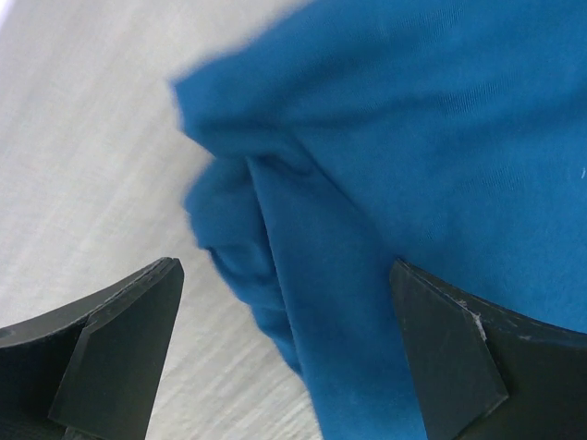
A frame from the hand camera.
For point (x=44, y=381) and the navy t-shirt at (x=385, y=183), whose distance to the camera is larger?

the navy t-shirt at (x=385, y=183)

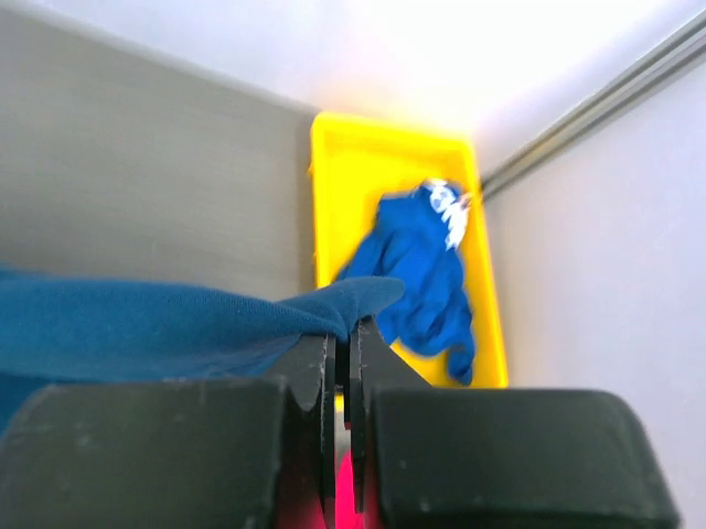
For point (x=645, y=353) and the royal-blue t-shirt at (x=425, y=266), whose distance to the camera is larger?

the royal-blue t-shirt at (x=425, y=266)

